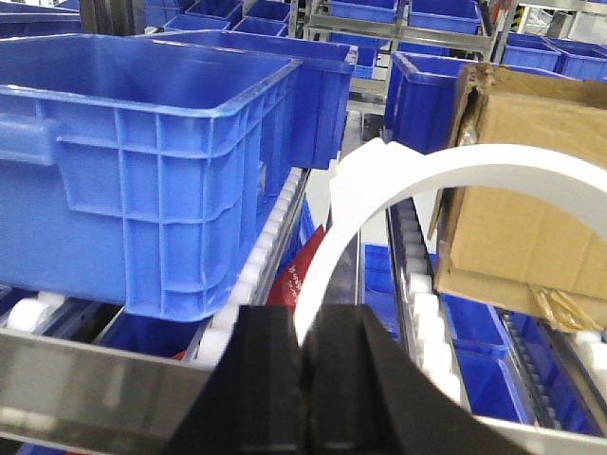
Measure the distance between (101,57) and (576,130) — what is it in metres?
0.620

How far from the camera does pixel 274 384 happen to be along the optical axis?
83 millimetres

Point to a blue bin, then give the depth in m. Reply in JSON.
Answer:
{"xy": [141, 142], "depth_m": 0.316}

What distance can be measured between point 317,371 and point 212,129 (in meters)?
0.250

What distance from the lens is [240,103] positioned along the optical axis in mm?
339

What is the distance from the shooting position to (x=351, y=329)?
105 mm

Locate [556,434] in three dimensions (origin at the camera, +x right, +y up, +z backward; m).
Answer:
(0.167, -0.147, -0.311)

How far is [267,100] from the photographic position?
0.449 metres

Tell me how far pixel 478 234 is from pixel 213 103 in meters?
0.441

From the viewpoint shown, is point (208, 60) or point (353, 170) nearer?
point (353, 170)

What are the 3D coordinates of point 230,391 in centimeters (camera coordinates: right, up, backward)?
(-1.2, -3.1, -8.2)

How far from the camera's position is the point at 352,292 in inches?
19.80

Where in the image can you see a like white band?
(454,170)

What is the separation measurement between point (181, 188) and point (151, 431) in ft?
0.569

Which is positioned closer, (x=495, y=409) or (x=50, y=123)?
(x=50, y=123)

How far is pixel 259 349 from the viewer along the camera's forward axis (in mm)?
94

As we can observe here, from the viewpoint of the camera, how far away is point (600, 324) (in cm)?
40.9

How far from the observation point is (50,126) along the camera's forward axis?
0.307 m

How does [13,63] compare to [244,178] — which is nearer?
[244,178]
